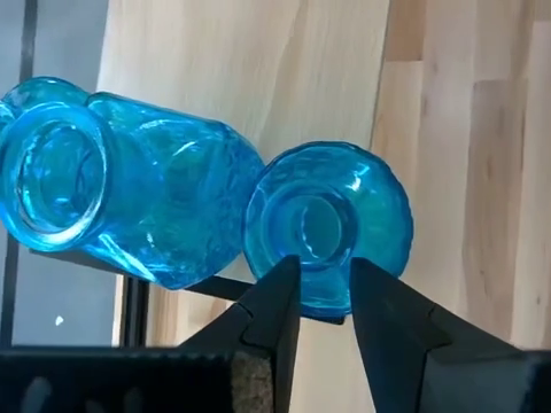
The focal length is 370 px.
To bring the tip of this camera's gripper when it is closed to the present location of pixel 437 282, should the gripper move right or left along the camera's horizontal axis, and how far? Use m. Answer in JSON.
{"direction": "right", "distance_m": 0.128}

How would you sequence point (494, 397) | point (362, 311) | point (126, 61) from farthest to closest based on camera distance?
1. point (126, 61)
2. point (362, 311)
3. point (494, 397)

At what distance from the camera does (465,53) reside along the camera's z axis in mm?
317

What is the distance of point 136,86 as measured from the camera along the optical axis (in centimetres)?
24.5

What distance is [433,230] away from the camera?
1.059ft

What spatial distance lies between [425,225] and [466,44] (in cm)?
16.3

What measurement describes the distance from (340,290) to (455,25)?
30.8 cm

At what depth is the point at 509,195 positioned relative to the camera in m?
0.304

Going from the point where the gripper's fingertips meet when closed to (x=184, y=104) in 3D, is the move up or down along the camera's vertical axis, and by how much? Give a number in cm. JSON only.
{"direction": "up", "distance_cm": 8.3}

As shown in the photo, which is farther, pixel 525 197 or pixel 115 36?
pixel 525 197

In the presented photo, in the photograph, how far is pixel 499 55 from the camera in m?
0.308

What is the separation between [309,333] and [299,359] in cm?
2.9

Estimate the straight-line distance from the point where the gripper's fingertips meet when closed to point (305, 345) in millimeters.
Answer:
274

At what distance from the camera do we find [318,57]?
0.209 metres

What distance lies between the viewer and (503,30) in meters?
0.307

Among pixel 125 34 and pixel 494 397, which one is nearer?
pixel 494 397

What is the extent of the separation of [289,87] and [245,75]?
0.096 ft

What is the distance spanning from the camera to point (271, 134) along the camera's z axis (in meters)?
0.216

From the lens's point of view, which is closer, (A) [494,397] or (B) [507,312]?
(A) [494,397]

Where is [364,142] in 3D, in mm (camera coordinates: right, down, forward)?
(49, -35, 200)

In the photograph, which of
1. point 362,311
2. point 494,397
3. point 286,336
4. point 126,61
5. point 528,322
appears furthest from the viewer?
point 528,322

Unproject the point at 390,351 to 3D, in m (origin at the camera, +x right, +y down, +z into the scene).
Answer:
(0.023, 0.029, 0.072)

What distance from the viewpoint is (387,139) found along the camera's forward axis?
33.6 centimetres

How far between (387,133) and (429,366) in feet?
1.001

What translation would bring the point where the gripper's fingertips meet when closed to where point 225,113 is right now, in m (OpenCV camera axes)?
(-0.046, -0.076, 0.117)

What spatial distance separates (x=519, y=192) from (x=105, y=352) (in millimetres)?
348

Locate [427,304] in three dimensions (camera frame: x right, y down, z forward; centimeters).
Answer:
(3.1, 2.0, 7.3)
